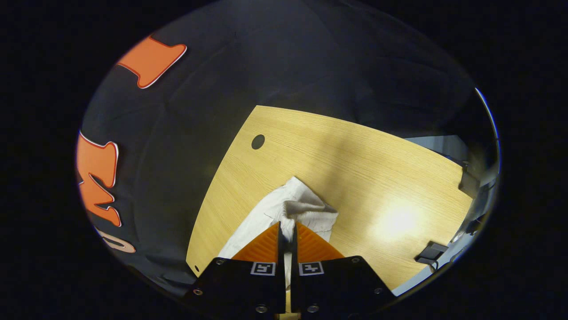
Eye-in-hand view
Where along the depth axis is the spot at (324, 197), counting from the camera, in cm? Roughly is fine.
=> I'd estimate 27 cm.
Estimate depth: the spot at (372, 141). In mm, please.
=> The depth is 234 mm.
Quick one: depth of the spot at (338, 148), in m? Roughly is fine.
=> It's 0.27 m away.
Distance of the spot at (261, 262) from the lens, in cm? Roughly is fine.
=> Around 8 cm.
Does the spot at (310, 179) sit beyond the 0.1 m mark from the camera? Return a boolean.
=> true
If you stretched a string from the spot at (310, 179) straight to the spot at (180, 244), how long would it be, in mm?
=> The distance is about 753 mm.
